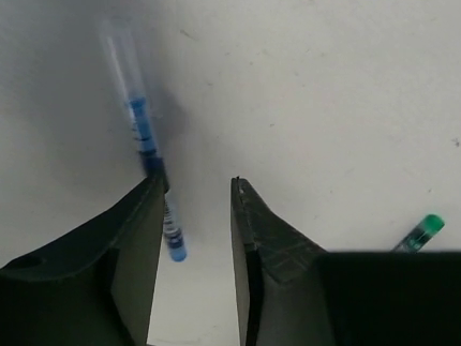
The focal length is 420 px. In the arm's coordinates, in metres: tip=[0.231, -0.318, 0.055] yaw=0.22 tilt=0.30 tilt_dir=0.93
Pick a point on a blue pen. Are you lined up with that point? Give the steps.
Blue pen: pixel (115, 32)
Where the gripper would land: (176, 116)
Error right in the picture: about -0.020 m
Error up in the picture: about 0.041 m
Picture right, in the arm's axes = (cos(yaw), sin(yaw)) = (cos(0.22), sin(0.22)) = (0.976, 0.218)
Picture up, in the arm's axes = (-sin(yaw), cos(yaw)) = (-0.218, 0.976)
Move = error right * picture right + error up * picture up = -0.020 * (0.976, 0.218) + 0.041 * (-0.218, 0.976) = (-0.028, 0.036) m
New position = tip + move = (0.231, -0.318) + (-0.028, 0.036) = (0.203, -0.282) m
Length of the move = sqrt((-0.028)^2 + 0.036^2) = 0.046 m
Lined up (within 0.02 m)? 0.046 >= 0.02, so no
